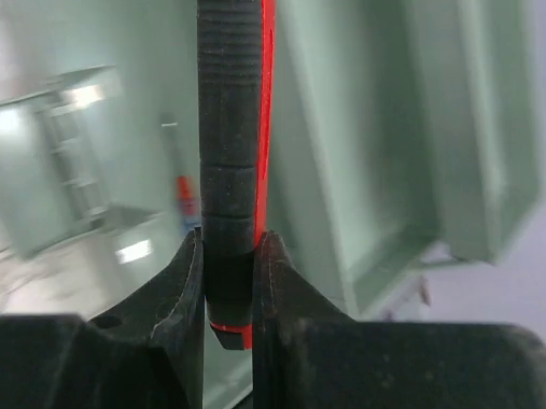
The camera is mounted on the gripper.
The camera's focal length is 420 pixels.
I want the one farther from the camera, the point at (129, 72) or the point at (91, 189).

The point at (129, 72)

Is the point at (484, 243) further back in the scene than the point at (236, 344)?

Yep

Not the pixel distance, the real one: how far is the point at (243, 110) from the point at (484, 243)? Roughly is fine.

34 centimetres

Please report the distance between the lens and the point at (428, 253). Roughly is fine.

43 centimetres

